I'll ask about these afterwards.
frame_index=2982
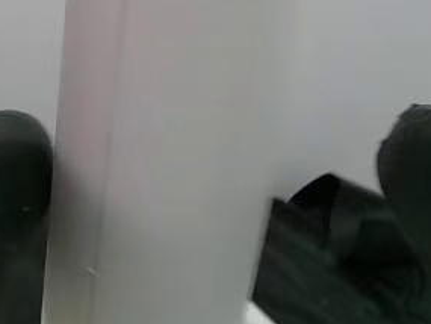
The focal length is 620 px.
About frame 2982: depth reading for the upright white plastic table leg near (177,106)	0.082m
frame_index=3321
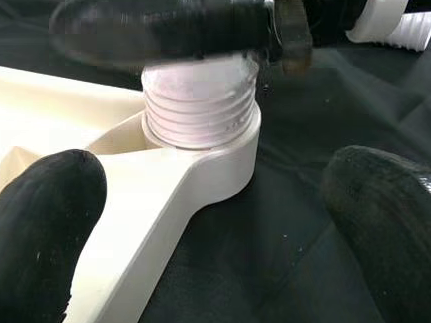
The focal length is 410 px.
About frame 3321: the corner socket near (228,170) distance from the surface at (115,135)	0.056m
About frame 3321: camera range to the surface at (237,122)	0.178m
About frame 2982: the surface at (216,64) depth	0.081m
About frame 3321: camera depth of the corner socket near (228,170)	0.188m
